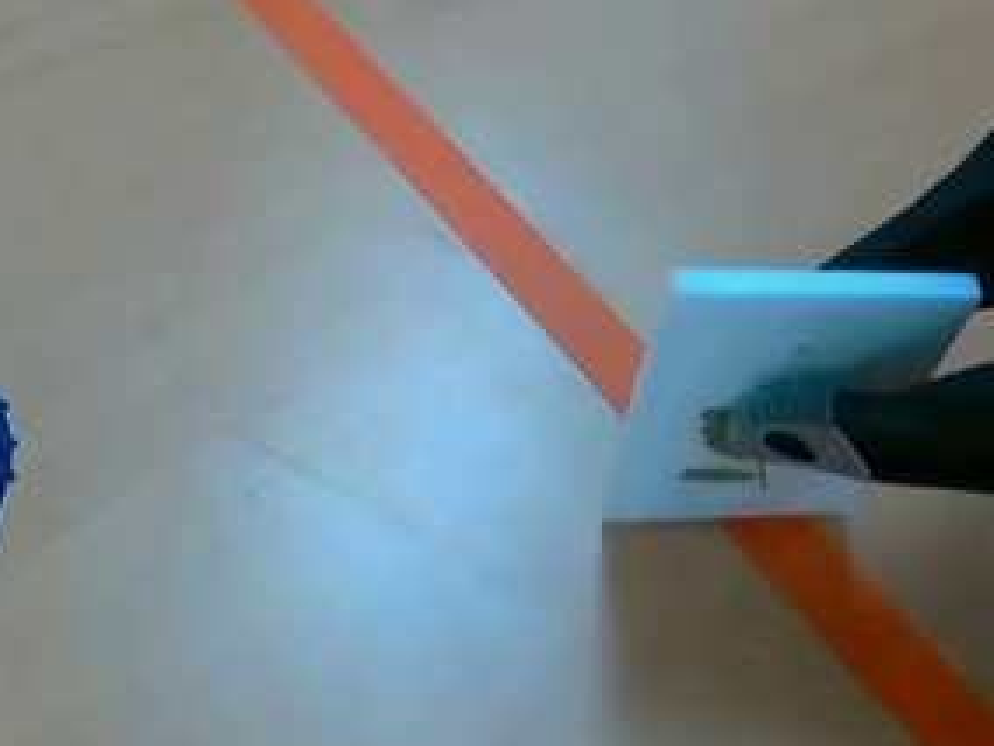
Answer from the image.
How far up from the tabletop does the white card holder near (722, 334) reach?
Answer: Approx. 3.6 in.
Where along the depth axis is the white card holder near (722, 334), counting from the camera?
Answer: Approx. 10.5 in.
